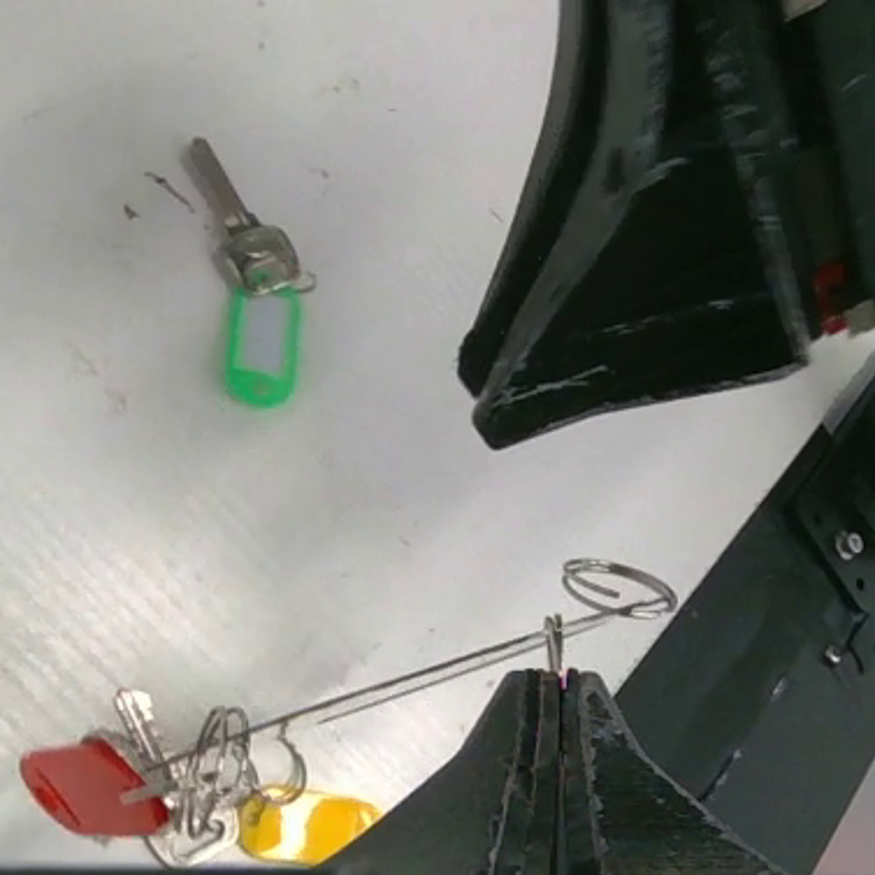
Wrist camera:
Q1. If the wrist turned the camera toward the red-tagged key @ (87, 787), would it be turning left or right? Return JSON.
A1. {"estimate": "left"}

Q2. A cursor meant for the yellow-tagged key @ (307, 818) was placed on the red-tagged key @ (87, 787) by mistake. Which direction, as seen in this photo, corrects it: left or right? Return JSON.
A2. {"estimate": "right"}

